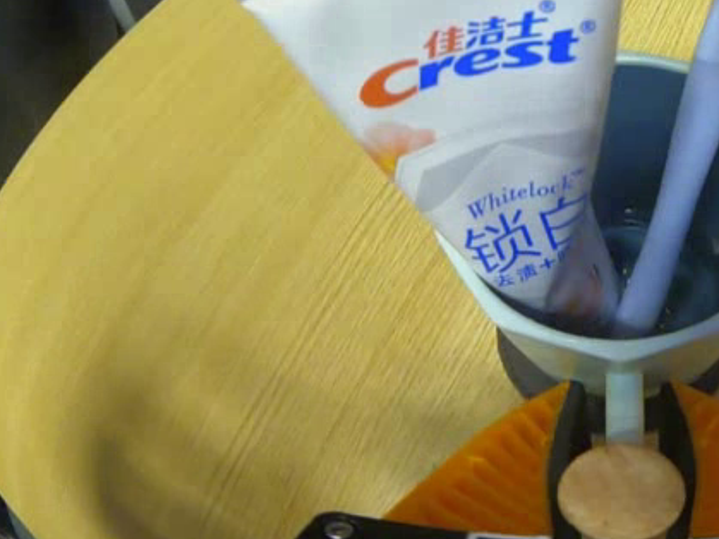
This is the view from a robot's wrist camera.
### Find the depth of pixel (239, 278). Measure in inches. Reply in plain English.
The camera is 10.7 in from pixel (239, 278).

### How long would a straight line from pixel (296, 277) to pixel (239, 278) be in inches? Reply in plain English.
Somewhere around 1.4 in.

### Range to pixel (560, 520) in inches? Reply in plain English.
Close to 3.4 in.

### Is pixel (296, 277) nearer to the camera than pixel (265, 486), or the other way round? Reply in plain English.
The nearer one is pixel (265, 486).

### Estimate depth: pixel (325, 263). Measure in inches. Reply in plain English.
9.9 in from the camera.

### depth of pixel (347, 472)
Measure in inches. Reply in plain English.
8.1 in, roughly.

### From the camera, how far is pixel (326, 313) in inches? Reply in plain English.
I'd estimate 9.4 in.

